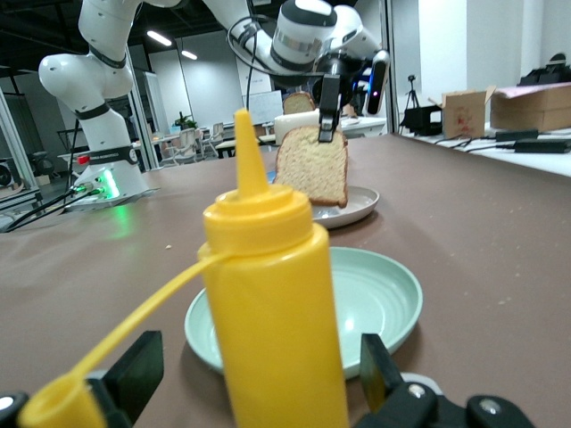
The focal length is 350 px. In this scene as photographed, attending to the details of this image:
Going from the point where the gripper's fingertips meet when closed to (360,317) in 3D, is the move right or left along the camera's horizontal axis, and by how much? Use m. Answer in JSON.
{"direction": "right", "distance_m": 0.071}

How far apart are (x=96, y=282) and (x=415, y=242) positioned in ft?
1.358

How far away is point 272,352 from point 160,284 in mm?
339

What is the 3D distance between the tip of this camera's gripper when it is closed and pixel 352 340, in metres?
0.115

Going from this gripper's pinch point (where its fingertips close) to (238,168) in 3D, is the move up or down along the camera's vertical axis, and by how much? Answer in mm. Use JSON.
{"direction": "up", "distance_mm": 76}

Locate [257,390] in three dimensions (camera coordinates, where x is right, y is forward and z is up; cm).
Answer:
(-1.1, 12.0, -6.1)

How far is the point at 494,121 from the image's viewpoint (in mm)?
1279

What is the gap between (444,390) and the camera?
211 millimetres

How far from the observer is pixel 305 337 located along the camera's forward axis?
0.115 m

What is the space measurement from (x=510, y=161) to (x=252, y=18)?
64.2 centimetres

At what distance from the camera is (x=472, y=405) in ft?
0.316

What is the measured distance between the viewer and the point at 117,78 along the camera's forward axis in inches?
37.56

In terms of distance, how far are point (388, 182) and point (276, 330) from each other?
681 mm

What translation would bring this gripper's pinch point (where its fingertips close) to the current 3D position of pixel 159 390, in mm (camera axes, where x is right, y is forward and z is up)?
(-82, 82, -66)

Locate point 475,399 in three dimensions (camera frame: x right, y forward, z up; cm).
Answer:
(5.4, 9.9, -5.3)

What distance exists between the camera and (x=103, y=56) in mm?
898

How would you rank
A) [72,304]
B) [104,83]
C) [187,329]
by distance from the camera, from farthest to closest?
1. [104,83]
2. [72,304]
3. [187,329]

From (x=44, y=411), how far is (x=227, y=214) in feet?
0.214

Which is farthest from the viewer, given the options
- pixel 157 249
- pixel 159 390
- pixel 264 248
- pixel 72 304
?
pixel 157 249

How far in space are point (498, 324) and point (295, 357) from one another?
0.220 meters

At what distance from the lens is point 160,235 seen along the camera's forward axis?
60.9cm

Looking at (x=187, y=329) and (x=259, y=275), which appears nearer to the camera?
(x=259, y=275)

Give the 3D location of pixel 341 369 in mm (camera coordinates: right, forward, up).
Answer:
(21, 132, -59)

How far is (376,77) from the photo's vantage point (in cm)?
53.0

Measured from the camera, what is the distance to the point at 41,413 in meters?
0.076

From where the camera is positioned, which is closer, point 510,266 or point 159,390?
point 159,390

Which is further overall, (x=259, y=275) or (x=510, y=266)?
(x=510, y=266)
